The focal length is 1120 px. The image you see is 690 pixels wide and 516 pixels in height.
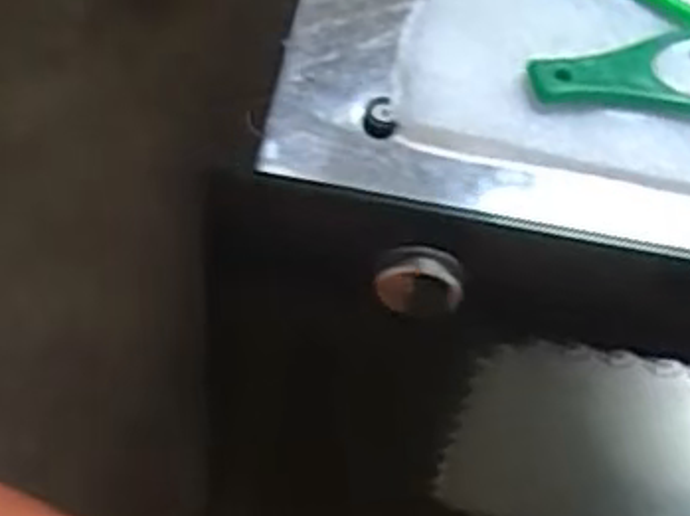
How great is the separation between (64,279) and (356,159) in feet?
5.774

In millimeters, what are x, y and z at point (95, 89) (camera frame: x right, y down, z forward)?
(-469, -316, 2078)

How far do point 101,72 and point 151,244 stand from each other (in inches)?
13.35

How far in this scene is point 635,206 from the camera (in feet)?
1.320

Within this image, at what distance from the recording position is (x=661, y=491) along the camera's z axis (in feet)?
1.825

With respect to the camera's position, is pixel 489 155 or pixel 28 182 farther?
pixel 28 182

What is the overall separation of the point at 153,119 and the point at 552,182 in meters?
1.758

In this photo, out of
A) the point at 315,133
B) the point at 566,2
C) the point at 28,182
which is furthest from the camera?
the point at 28,182

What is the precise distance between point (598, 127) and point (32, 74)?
5.988 ft

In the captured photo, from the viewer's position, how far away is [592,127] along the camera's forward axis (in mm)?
406

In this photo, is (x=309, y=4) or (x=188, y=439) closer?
(x=309, y=4)

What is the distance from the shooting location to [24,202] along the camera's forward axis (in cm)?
205.6

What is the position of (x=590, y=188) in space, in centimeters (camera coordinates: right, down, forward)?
(8.6, -2.5, 40.3)

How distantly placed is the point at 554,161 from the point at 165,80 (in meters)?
1.766

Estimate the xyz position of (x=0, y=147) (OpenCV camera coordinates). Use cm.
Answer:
(-64.1, -20.5, 205.3)

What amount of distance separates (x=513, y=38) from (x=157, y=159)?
5.627 ft

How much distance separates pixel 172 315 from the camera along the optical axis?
209.7cm

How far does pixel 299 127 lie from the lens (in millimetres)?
397

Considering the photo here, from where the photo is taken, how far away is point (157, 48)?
2104 millimetres

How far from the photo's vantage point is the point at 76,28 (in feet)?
6.846

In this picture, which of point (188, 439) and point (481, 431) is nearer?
point (481, 431)

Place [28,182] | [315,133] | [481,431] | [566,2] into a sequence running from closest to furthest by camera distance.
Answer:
[315,133], [566,2], [481,431], [28,182]

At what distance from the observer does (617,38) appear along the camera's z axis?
43.0cm
